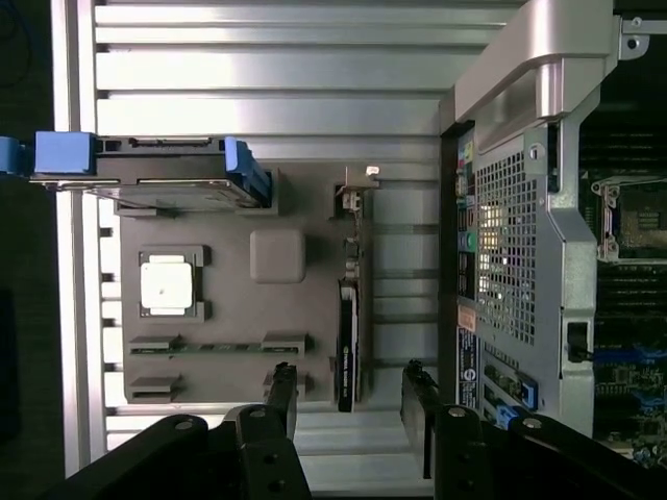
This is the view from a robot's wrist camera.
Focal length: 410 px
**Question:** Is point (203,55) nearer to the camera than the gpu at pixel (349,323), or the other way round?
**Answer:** The gpu at pixel (349,323)

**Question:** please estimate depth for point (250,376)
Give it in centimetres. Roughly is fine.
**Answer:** Approximately 36 centimetres

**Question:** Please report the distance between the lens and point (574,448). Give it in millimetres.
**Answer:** Approximately 87 millimetres

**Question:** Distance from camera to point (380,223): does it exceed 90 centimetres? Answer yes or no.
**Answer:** No

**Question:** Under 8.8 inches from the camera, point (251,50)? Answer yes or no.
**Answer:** No

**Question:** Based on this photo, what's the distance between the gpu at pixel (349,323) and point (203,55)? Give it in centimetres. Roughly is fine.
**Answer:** Approximately 26 centimetres

